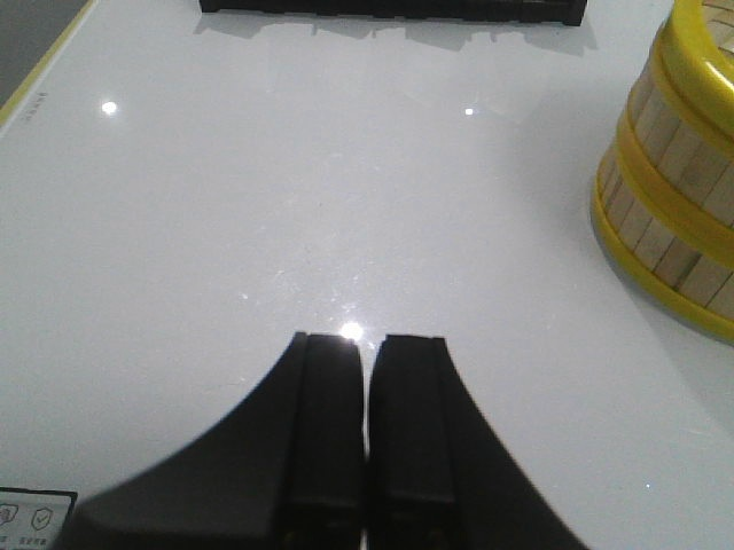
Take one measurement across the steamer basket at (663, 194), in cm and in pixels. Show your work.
Physical span ~ 16.8 cm
Opposite edges: (663, 25), (663, 303)
Span in pixels = 303 - 25 = 278 px
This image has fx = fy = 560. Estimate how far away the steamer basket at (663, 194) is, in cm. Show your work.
Distance = focal length * physical span / span in pixels = 560 * 16.8 / 278 = 33.8 cm
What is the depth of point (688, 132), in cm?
30.5
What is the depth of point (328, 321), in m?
0.356
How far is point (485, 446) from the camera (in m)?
0.083
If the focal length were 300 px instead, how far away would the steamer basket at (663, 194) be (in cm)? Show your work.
Distance = focal length * physical span / span in pixels = 300 * 16.8 / 278 = 18.1 cm
